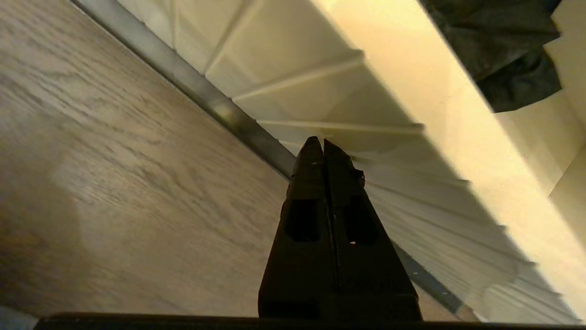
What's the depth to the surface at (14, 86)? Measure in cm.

about 36.0 centimetres

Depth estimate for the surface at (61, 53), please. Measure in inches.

about 14.7 inches

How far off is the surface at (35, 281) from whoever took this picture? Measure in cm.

about 39.5 centimetres

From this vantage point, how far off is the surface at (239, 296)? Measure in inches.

about 20.1 inches

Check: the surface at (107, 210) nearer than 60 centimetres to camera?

yes

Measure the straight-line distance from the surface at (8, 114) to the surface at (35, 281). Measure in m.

about 0.223 metres

